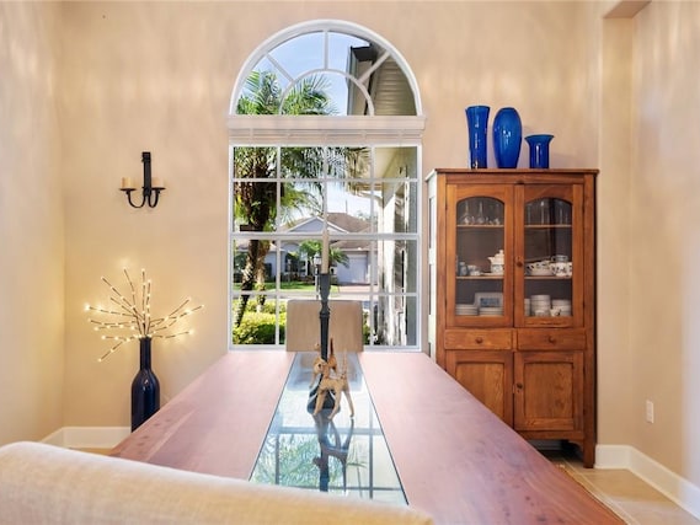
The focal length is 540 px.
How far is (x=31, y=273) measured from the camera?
304 cm

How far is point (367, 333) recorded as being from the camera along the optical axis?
3.62 m

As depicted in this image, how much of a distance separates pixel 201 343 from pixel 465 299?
167 cm

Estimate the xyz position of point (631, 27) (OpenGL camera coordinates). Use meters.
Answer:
(1.65, 1.37, -3.21)

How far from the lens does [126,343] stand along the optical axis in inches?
135

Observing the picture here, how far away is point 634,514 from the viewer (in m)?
2.63

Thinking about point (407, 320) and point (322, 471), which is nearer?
point (322, 471)

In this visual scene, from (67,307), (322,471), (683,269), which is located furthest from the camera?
(67,307)

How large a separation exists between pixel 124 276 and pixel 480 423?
8.79ft

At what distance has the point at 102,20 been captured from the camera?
3.40m

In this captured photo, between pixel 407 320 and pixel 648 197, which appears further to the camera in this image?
pixel 407 320

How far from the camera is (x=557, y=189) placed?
123 inches

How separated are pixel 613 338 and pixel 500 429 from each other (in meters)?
2.15

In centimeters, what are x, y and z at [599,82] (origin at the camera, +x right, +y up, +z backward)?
(147, 106, -323)

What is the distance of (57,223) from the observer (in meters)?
3.33

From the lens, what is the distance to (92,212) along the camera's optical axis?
340 centimetres

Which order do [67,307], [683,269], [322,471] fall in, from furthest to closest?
[67,307] → [683,269] → [322,471]

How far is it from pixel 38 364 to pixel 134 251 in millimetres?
855

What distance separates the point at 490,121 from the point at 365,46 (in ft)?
3.13

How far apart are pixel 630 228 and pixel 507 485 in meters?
2.61

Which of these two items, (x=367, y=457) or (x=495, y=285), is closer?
(x=367, y=457)

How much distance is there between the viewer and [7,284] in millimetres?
2822

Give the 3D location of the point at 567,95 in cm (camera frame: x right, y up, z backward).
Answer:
(138, 106, -348)
